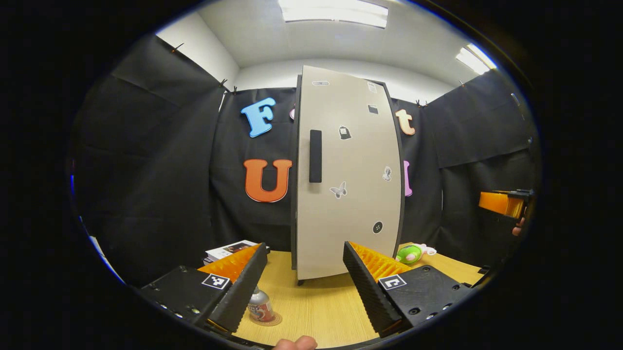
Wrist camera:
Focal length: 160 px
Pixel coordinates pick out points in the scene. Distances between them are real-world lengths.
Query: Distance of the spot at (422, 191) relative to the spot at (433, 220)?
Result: 29.9cm
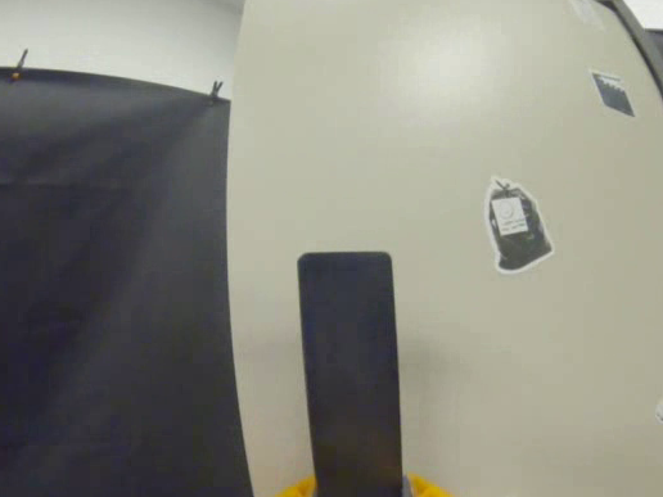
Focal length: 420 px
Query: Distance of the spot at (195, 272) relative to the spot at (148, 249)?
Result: 12.3cm
